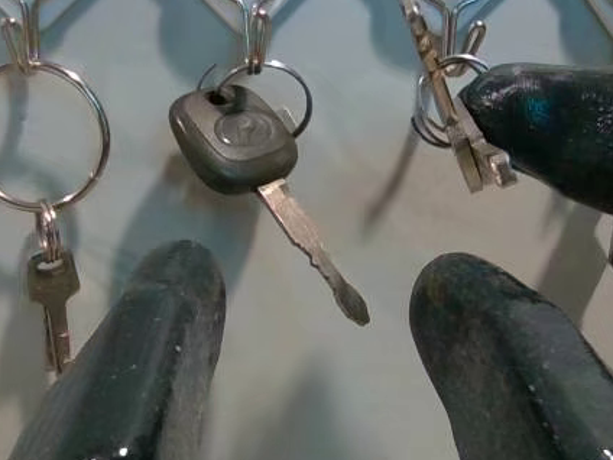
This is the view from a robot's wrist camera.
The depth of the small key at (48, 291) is 0.165 meters.
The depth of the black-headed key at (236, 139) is 0.153 meters.
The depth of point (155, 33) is 0.162 meters.
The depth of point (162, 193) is 0.173 meters.
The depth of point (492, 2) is 0.179 meters.
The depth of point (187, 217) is 0.177 meters.
